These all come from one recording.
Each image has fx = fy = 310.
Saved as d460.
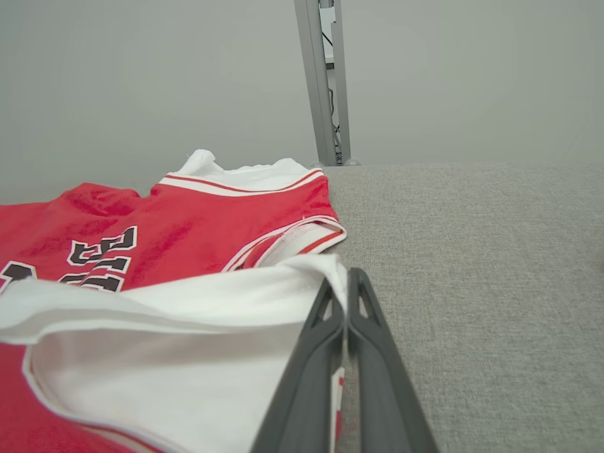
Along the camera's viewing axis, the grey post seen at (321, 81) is 56.6 cm out.
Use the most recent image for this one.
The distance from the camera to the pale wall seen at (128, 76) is 61.5 cm.
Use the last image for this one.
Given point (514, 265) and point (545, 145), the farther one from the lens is point (545, 145).
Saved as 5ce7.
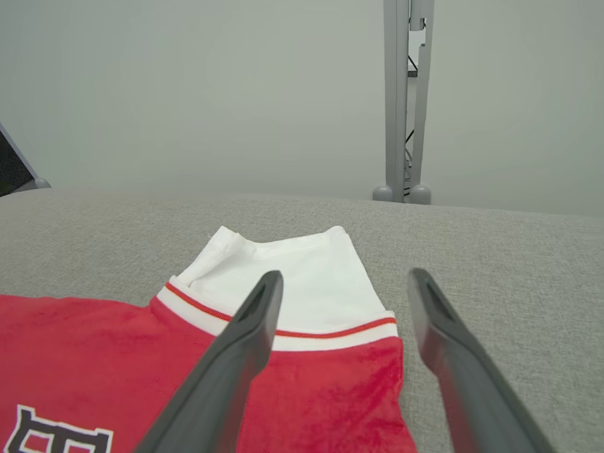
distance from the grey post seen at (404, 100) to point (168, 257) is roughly 44.1 cm
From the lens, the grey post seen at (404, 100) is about 51.8 cm away.
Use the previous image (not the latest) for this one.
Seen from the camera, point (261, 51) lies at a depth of 55.1 cm.
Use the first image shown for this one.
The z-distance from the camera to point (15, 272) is 22.8 cm.
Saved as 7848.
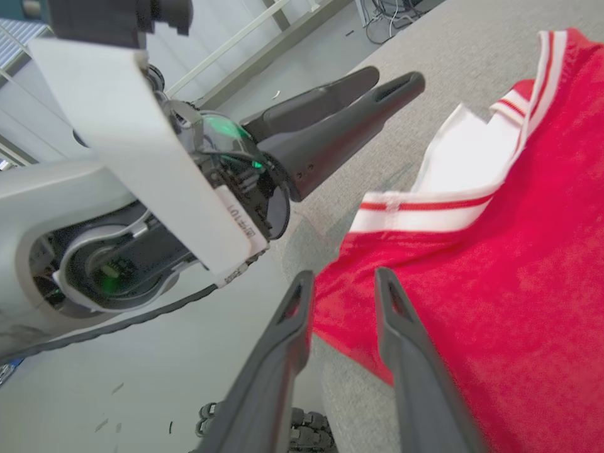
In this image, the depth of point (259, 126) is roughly 16.2 cm.
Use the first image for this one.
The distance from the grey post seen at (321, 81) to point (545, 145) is 42.1 cm.
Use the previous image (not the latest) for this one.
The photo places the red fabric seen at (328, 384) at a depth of 15.1 cm.
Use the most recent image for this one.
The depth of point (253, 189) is 12.9 cm.
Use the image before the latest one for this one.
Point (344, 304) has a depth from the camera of 19.5 cm.
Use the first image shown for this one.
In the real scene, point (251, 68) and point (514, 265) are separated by 53.8 cm, point to point.
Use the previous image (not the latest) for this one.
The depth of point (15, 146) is 91.3 cm.
